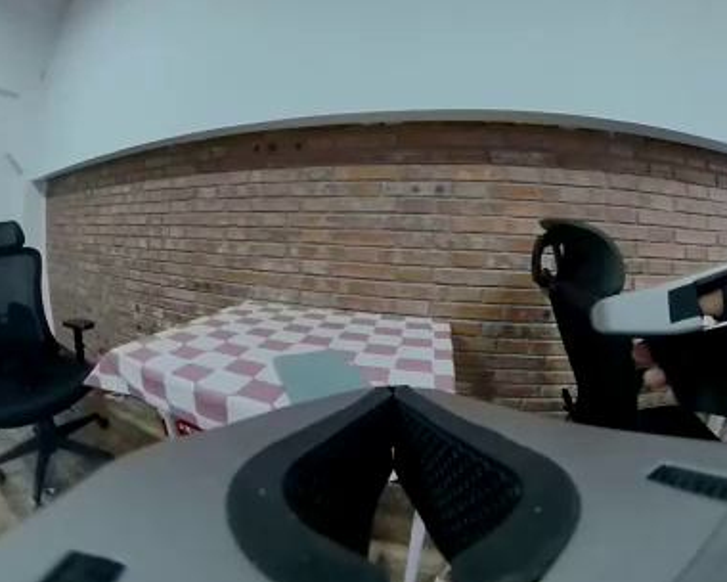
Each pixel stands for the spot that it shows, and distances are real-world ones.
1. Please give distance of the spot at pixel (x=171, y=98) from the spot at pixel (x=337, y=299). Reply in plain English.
They're about 114.0 cm apart.
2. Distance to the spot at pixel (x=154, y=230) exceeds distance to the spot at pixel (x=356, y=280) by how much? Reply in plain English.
25.7 cm farther.
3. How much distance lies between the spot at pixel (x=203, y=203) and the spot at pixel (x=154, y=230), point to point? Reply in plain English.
That's roughly 38.8 cm.
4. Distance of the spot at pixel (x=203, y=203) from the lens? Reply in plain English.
Around 118.3 cm.
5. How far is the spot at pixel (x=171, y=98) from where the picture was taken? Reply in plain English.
The depth is 98.1 cm.
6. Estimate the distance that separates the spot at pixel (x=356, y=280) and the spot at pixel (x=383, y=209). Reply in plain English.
Just about 27.2 cm.
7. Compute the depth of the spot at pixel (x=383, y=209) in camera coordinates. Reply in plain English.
97.3 cm or so.
